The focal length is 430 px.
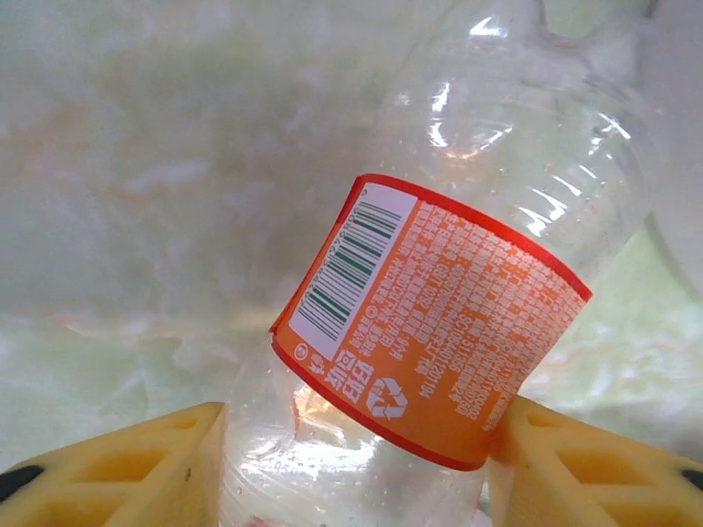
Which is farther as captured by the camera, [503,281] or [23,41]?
[23,41]

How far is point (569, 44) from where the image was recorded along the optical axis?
0.598 feet

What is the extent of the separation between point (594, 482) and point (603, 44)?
0.186 m

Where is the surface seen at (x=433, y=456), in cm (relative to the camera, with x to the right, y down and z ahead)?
(1.5, 3.6, 8.0)

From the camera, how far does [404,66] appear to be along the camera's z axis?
17.1 centimetres

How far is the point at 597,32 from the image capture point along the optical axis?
18.3 cm

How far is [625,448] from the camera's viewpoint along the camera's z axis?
0.070 metres

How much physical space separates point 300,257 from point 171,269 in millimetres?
48

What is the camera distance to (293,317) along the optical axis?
90 mm

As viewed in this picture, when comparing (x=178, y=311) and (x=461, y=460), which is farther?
(x=178, y=311)

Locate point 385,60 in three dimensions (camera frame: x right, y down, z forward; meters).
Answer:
(0.013, -0.080, 0.170)

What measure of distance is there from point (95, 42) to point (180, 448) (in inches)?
6.02

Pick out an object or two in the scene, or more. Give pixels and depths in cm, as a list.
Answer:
- bottle (439, 339): 7.8 cm

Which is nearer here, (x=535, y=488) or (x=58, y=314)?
(x=535, y=488)

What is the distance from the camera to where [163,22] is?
15.7 cm

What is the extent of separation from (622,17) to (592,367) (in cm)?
15.3

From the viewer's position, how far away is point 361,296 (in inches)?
3.26

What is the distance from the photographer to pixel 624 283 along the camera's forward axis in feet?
0.621
